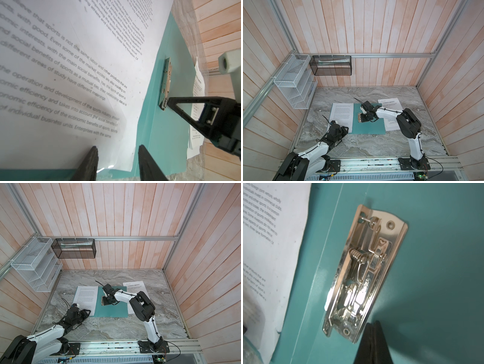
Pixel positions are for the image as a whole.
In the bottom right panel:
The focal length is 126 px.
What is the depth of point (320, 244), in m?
0.105
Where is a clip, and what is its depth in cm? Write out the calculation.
Position in the image: (365, 273)
Opposite edges: (342, 336), (385, 211)
Apparent span = √((385 - 342)² + (336 - 211)²) = 132 px
Real span ≈ 9.5 cm
Depth = focal length × real span / apparent span = 126 × 9.5 / 132 = 9.1 cm
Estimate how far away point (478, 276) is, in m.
0.071
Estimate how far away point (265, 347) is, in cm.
14.7
